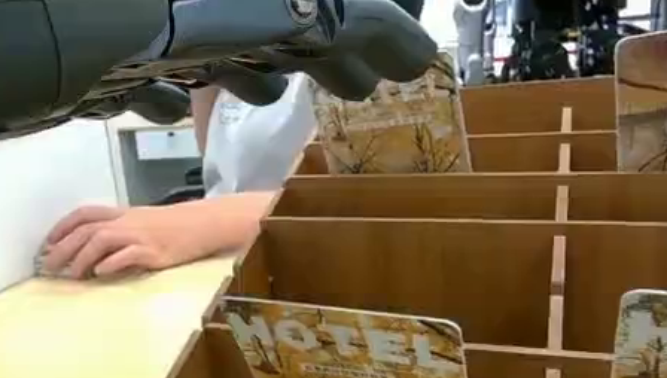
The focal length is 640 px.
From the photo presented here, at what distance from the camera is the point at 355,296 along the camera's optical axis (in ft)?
0.703

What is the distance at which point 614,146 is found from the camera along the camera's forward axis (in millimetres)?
219

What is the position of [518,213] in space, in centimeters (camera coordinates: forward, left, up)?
(20.9, -5.8, -0.8)

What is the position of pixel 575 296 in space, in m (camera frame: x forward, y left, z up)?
(0.187, -0.068, -0.031)

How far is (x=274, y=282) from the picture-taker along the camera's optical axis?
22.4 cm

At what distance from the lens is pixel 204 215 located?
483mm

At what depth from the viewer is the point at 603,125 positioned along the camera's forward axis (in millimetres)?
239

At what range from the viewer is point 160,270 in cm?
46.8

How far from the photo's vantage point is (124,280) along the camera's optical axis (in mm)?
458

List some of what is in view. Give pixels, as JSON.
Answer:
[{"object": "box", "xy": [518, 231]}]

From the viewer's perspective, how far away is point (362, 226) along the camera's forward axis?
0.207 meters
